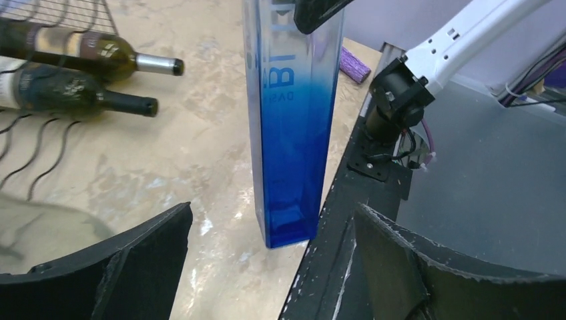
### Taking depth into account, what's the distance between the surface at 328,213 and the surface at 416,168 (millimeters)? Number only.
193

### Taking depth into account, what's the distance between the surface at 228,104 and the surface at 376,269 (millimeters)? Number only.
461

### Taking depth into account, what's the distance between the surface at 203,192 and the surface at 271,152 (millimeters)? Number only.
230

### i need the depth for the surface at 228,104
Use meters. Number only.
0.526

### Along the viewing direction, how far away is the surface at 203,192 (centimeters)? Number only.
42.9

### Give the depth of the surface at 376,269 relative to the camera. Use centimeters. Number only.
11.4

